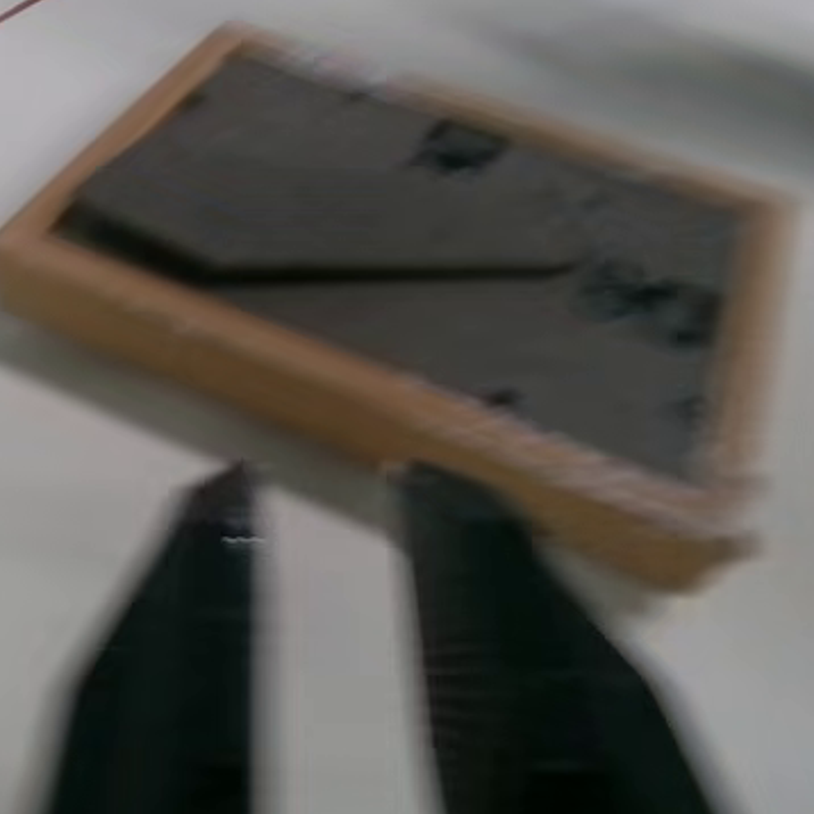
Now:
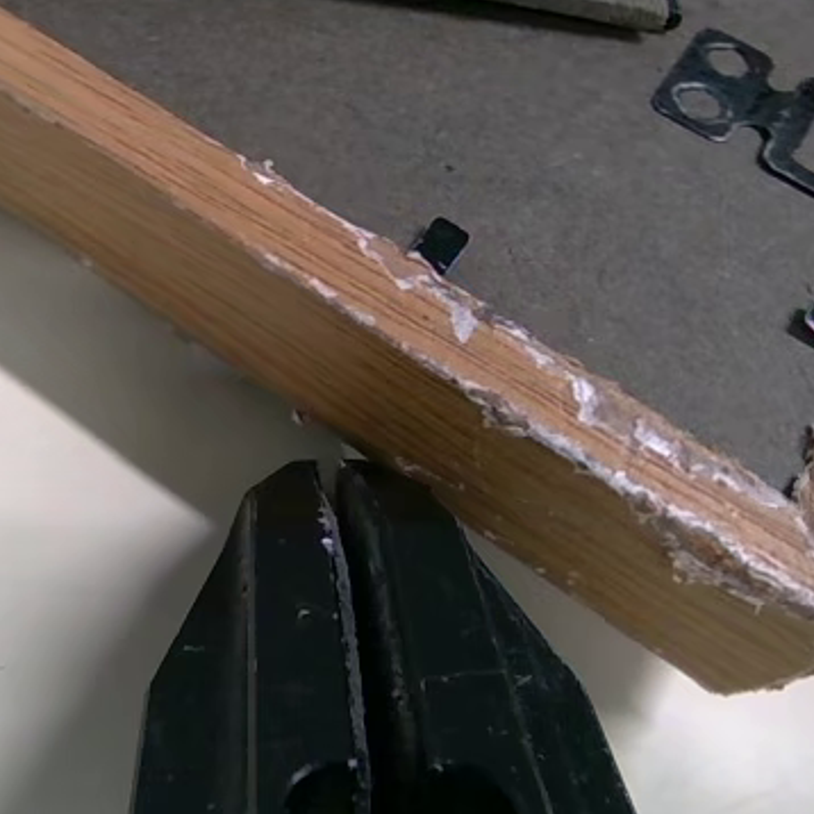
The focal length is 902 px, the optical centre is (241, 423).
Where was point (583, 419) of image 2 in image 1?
moved
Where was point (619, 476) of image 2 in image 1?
moved
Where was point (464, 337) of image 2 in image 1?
moved
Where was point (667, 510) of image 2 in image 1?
moved
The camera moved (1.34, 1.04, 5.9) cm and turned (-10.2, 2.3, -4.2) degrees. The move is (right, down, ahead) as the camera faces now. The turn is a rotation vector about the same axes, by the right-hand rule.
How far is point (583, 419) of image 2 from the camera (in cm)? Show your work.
Match in image 1: it moved, so can't triangulate
Depth ≈ 8.0 cm
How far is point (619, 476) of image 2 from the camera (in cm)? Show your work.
Match in image 1: it moved, so can't triangulate
Depth ≈ 7.7 cm
